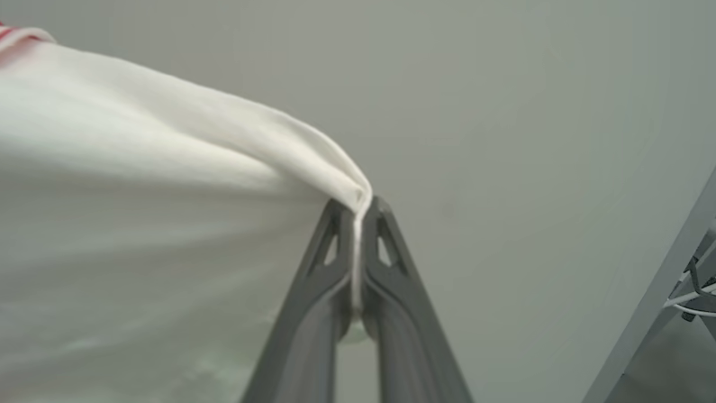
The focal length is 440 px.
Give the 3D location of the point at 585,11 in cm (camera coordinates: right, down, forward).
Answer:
(18.6, -15.5, 35.2)

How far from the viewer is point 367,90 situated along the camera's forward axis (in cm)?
37.7

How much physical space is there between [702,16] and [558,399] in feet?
1.404

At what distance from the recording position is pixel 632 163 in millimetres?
412

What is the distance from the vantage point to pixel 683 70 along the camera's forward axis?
0.373m

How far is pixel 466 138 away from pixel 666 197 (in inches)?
8.06

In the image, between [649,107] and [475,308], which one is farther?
[475,308]

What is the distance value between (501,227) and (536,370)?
194mm

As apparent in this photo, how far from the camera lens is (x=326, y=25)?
1.164 ft

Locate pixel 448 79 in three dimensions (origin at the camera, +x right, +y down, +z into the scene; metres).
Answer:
(0.078, -0.104, 0.375)

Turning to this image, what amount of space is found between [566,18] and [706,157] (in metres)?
0.194

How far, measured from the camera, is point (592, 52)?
0.366m

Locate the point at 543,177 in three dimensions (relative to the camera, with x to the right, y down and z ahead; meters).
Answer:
(0.173, -0.023, 0.417)

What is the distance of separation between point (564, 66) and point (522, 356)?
1.045 ft

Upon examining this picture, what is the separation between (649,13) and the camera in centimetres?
35.4

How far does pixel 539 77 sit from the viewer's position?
37.5cm

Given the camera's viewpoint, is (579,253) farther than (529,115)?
Yes

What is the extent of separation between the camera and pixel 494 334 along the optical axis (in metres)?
0.495

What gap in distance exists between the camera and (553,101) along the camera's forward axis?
384 millimetres

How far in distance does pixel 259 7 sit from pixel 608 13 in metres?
0.286
